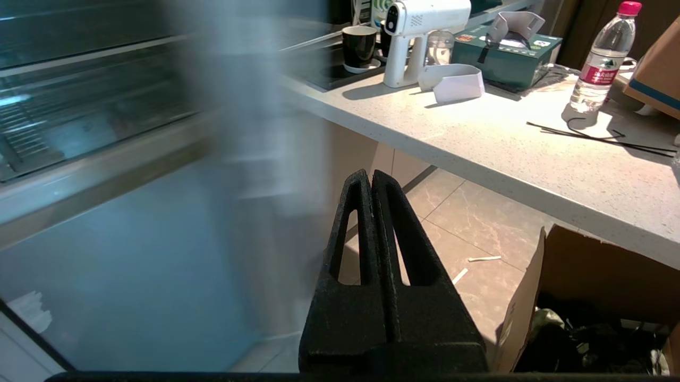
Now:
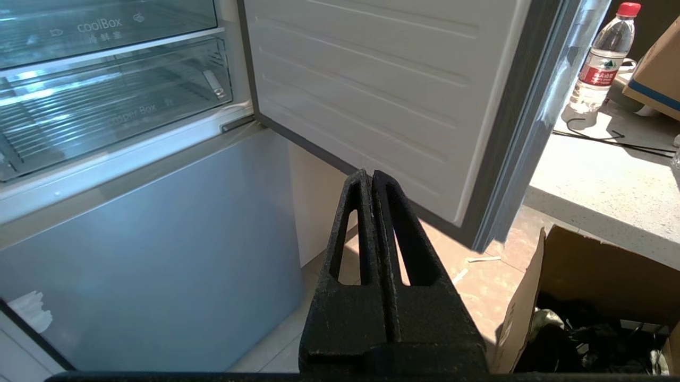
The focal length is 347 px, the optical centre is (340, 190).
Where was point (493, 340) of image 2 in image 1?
[493, 340]
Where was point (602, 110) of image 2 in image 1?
[603, 109]
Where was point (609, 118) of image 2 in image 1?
[609, 117]
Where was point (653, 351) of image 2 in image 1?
[653, 350]
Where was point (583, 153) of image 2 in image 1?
[584, 152]
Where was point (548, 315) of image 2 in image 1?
[548, 314]
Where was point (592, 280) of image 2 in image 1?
[592, 279]
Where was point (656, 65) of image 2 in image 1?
[657, 64]
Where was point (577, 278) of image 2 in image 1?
[577, 278]
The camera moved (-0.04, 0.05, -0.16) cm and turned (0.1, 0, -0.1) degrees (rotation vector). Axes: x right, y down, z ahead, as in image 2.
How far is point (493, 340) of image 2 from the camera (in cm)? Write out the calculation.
Match in image 1: (493, 340)
Lens distortion: small
Without the rotation = (493, 340) rotated by (-0.1, 0, 0.1) degrees = (493, 341)
Parallax in y = 341 − 340 = 1 px, too small to triangulate
Depth by eye ≈ 110.7 cm
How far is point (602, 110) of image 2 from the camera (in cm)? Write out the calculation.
Match in image 1: (603, 109)
Lens distortion: small
Without the rotation = (603, 109) rotated by (-0.1, 0, 0.1) degrees = (603, 110)
Parallax in x = 603 − 602 = 1 px, too small to triangulate
Depth by eye ≈ 71.6 cm
